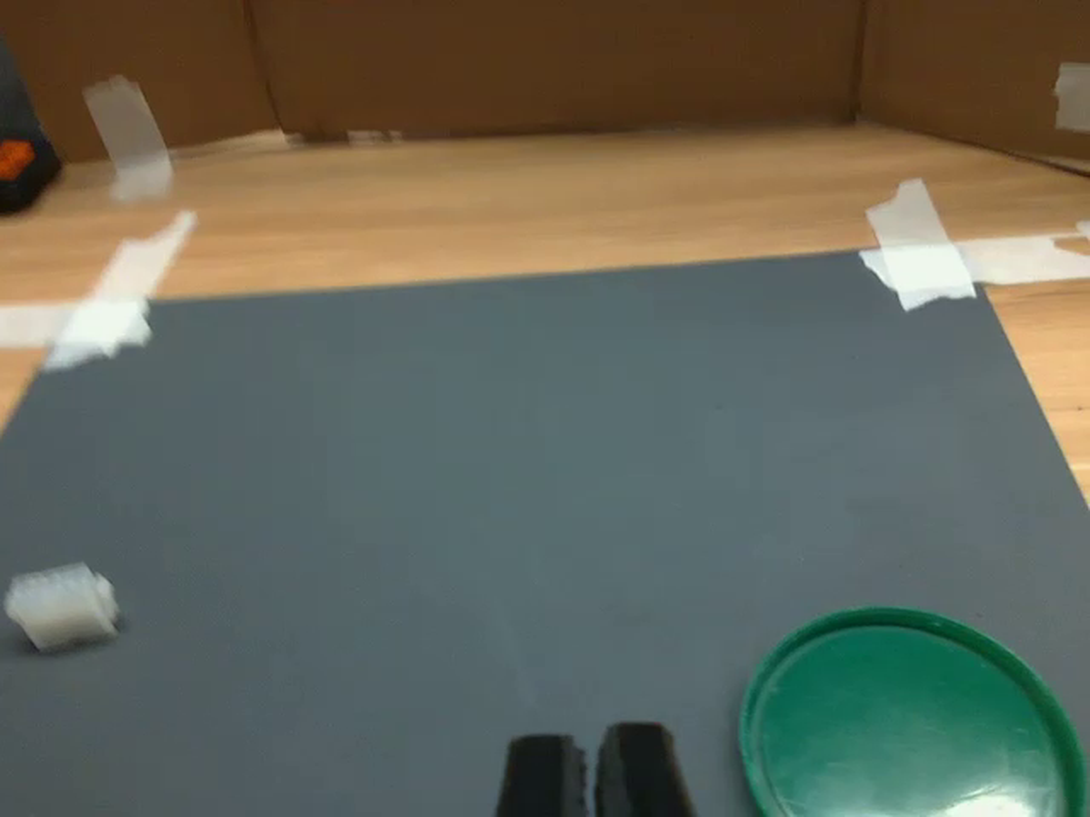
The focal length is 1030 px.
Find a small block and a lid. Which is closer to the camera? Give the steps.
Small block: pixel (63, 606), depth ≈ 33.2 cm
Lid: pixel (903, 715), depth ≈ 29.3 cm
Depths: 29.3 < 33.2
Answer: lid
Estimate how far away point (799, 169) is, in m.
0.521
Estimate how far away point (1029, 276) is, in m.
0.437
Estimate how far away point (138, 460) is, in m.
0.405
